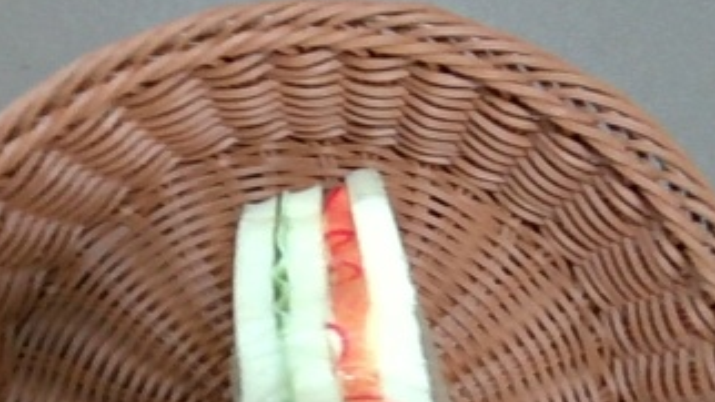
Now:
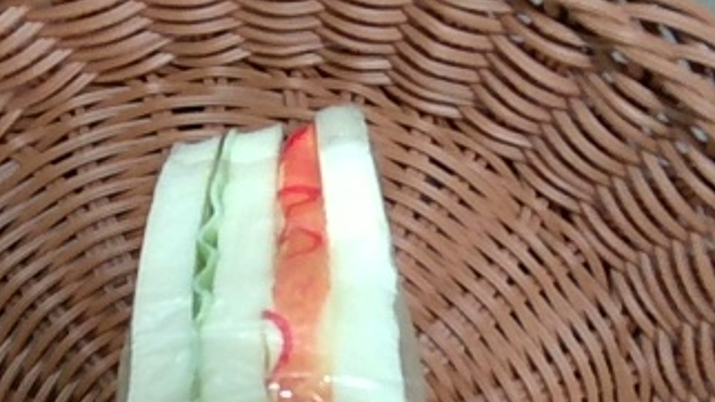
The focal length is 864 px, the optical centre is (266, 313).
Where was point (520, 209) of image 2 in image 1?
[501, 227]
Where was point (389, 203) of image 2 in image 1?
[403, 232]
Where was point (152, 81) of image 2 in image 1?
[221, 157]
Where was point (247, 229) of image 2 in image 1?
[307, 266]
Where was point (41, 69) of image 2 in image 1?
[143, 160]
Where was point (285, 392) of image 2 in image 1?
[348, 376]
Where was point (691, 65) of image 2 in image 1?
[607, 124]
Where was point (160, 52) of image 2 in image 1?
[227, 137]
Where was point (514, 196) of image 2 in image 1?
[495, 217]
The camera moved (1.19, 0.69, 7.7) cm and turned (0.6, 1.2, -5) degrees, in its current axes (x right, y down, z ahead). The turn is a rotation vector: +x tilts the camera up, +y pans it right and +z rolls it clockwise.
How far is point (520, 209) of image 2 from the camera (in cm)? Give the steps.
Match in image 1: (501, 227)
Lens distortion: small
Corrected for the turn = (501, 227) rotated by (-0.6, -1.2, 5) degrees = (488, 256)
Disparity in y = 256 - 209 = 47 px
Pixels from centre = 256 - 313 = -57 px
Depth = (focal length * move down - pixels from centre * move ahead) / disparity = (864 * 0.69 - (-57) * 7.7) / 47 = (596.16 - (-438.9)) / 47 = 1035.06 / 47 = 22.0 cm
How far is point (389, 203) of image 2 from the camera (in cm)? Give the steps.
Match in image 1: (403, 232)
Lens distortion: small
Corrected for the turn = (403, 232) rotated by (-0.6, -1.2, 5) degrees = (391, 253)
Disparity in y = 253 - 203 = 50 px
Pixels from centre = 253 - 313 = -60 px
Depth = (focal length * move down - pixels from centre * move ahead) / disparity = (864 * 0.69 - (-60) * 7.7) / 50 = (596.16 - (-462)) / 50 = 1058.16 / 50 = 21.2 cm
